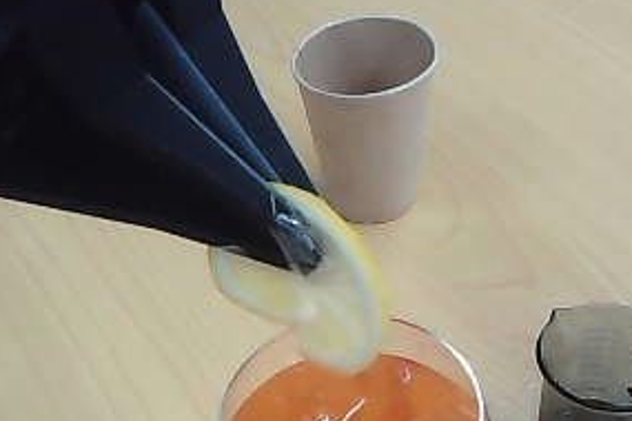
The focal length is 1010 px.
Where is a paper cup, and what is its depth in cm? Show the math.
Position in the image: (360, 67)
Endpoints: (364, 16), (364, 220)
Size in pixels = 220 - 16 = 204 px
Real size ≈ 10.9 cm
Depth = focal length * real size / size in pixels = 1010 * 10.9 / 204 = 54.0 cm
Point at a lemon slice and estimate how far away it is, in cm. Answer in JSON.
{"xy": [335, 304], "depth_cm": 23.7}
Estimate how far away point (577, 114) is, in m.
0.620
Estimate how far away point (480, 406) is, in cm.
24.9
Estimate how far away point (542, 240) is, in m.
0.554
